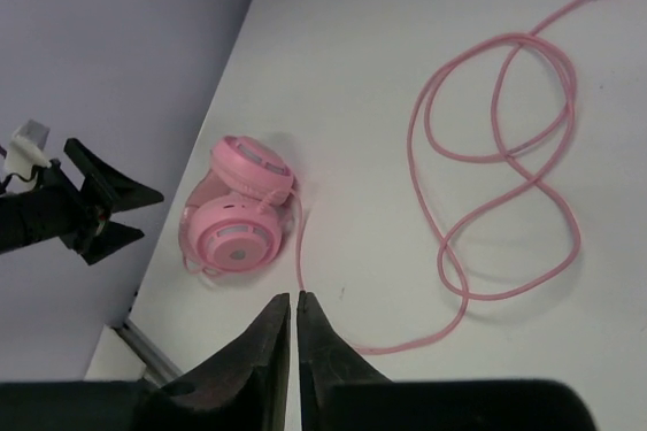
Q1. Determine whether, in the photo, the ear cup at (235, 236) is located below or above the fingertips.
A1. above

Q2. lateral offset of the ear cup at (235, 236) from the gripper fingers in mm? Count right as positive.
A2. -73

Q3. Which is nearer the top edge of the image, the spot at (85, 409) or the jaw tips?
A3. the jaw tips

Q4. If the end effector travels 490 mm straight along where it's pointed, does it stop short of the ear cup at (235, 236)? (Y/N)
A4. N

